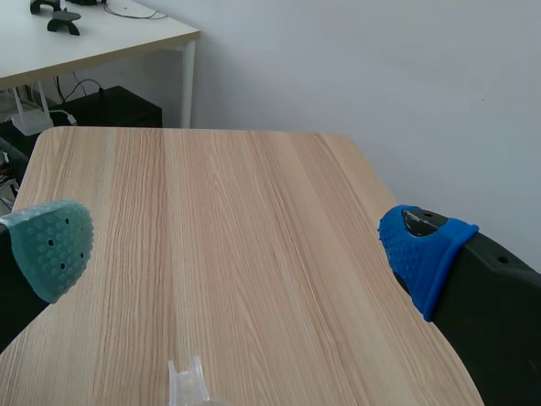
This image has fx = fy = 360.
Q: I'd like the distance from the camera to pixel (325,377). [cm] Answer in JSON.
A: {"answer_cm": 38.3}
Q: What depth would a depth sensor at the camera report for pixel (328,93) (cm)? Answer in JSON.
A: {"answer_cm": 97.3}
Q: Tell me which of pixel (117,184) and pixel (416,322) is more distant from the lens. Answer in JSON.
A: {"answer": "pixel (117,184)"}
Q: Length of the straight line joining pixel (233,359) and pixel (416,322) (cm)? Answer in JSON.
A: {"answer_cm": 23.8}
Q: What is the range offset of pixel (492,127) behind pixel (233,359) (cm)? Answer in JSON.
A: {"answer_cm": 37.5}
